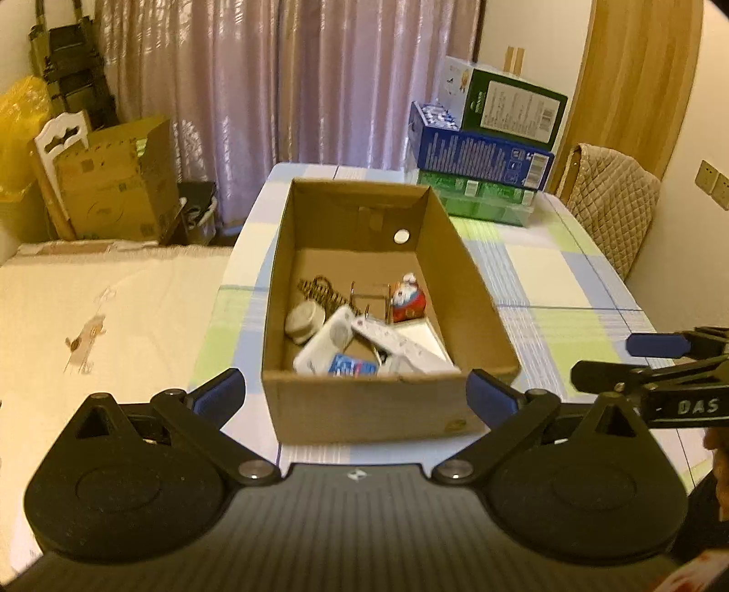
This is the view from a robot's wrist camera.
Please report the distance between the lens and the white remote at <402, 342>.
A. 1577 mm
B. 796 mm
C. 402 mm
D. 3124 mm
C
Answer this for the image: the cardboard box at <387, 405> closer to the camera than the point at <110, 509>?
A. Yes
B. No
B
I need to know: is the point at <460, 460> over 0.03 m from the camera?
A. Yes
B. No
A
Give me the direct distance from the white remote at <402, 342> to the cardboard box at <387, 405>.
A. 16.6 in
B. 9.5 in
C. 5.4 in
C
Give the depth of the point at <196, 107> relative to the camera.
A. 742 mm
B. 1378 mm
B
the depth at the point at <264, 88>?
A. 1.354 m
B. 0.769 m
A
